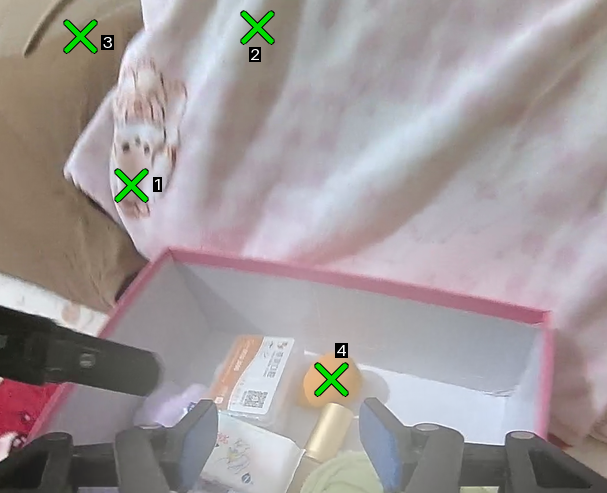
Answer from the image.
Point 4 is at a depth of 30 cm.
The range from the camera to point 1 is 36 cm.
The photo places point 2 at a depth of 27 cm.
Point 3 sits 47 cm from the camera.
